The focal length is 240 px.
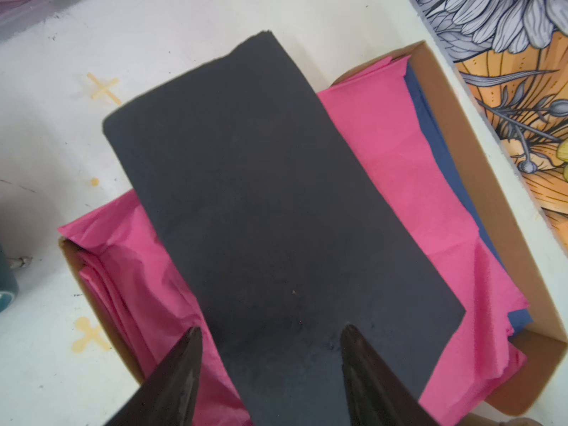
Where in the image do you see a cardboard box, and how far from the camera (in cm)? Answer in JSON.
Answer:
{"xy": [511, 265], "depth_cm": 16.8}

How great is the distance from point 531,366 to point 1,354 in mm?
311

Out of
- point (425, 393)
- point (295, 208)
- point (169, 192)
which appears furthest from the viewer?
point (425, 393)

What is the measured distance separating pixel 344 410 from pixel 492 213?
5.67 inches

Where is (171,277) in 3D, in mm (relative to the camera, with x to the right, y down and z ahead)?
(-52, 27, 108)

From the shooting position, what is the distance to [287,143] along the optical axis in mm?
124

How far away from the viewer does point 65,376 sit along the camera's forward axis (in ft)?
0.424

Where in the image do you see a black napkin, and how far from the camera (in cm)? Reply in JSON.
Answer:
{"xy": [273, 202], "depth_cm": 12.0}

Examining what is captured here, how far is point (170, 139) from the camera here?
10.6 centimetres

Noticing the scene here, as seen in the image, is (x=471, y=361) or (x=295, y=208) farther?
(x=471, y=361)

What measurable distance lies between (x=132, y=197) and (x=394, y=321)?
14.3 centimetres

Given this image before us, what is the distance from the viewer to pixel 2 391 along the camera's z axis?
4.76 inches

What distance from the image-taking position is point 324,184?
0.426ft

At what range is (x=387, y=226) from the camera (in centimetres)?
14.1

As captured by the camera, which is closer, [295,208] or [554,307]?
[295,208]

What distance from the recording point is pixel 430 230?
0.511 feet

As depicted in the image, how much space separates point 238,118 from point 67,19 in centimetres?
12.7

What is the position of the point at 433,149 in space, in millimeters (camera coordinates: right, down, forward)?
(98, -39, 161)

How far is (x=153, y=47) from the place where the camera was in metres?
0.148
